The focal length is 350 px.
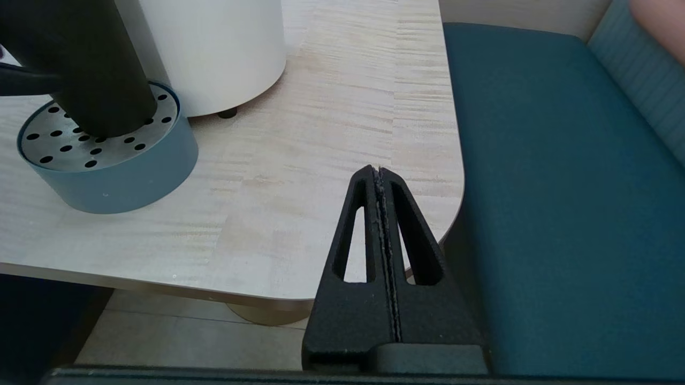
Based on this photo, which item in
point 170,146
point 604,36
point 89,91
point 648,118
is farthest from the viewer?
point 604,36

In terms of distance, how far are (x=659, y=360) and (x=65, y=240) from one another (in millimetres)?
766

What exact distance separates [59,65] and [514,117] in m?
0.904

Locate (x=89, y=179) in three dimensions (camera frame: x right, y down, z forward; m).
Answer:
(-0.186, -0.010, 0.247)

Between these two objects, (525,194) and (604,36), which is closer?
(525,194)

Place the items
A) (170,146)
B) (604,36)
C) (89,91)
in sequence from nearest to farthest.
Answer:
(89,91) < (170,146) < (604,36)

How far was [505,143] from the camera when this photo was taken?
2.645 feet

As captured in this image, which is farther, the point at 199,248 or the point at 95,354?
the point at 95,354

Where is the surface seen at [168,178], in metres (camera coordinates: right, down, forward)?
(-0.147, -0.013, 0.285)

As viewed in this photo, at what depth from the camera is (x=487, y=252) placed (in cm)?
63.2

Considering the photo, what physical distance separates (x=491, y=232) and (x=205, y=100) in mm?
551

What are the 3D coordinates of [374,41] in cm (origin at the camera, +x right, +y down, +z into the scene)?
(4.2, -21.2, 47.7)

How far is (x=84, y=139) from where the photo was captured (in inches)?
10.51

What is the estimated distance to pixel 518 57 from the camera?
1.059m

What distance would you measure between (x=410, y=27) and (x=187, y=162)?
1.262 ft

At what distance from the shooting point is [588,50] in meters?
1.101

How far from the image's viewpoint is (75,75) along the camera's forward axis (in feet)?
0.734

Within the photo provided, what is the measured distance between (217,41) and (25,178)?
0.692ft

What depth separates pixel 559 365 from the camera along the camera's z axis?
50.4 centimetres

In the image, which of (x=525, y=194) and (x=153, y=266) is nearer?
(x=153, y=266)

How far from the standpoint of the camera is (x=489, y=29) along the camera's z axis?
1175 mm

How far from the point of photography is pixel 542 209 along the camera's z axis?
687 millimetres

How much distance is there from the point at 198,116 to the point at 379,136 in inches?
7.16
